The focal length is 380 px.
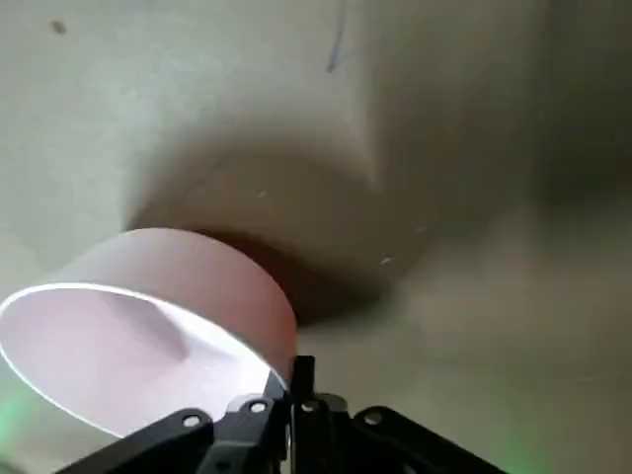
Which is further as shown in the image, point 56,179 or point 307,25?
point 56,179

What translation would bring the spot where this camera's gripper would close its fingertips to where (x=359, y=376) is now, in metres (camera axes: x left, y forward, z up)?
(-0.033, 0.059, -0.023)

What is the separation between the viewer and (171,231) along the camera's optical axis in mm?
142

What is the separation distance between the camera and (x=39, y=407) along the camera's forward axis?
0.35 metres

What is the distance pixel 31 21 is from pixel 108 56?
23mm

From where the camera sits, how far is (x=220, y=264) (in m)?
0.14

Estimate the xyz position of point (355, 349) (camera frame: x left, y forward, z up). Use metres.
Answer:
(-0.020, 0.198, -0.057)

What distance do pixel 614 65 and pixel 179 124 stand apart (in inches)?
5.01

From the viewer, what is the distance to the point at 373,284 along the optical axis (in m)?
0.17

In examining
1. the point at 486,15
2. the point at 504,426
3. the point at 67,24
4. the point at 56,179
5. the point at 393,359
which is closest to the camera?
the point at 486,15

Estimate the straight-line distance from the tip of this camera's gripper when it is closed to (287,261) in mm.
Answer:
46

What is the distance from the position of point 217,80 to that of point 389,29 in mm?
53

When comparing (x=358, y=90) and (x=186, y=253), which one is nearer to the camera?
(x=358, y=90)

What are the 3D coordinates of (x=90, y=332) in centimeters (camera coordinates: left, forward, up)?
(10.3, 17.2, -4.2)

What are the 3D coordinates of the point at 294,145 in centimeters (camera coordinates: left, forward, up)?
(0.8, 12.8, 3.1)

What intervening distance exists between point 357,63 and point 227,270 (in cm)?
8.0

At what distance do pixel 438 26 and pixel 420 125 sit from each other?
0.03m

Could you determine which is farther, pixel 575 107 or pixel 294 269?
pixel 294 269

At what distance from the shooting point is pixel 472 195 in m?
0.13

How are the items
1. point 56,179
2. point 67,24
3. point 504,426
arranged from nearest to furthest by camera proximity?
point 67,24
point 56,179
point 504,426

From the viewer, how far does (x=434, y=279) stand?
15.6 centimetres

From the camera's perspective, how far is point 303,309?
7.26 inches

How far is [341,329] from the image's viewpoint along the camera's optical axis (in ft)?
0.62

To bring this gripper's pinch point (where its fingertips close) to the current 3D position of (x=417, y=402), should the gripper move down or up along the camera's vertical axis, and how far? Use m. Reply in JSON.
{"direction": "down", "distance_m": 0.041}

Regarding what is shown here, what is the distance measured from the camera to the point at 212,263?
0.441ft

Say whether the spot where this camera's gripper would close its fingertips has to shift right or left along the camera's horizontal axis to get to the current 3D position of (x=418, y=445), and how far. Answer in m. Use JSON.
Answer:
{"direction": "right", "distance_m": 0.032}
